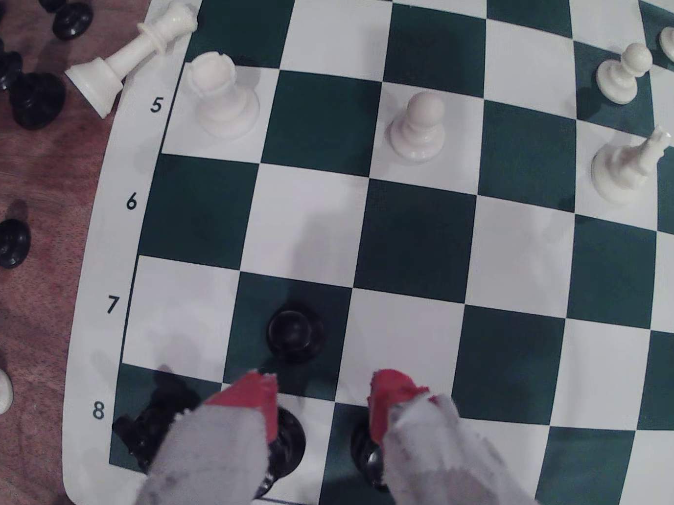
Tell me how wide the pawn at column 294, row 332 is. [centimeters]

I'd put it at 1.8 cm.

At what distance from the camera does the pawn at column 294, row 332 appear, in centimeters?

That's 17.9 cm.

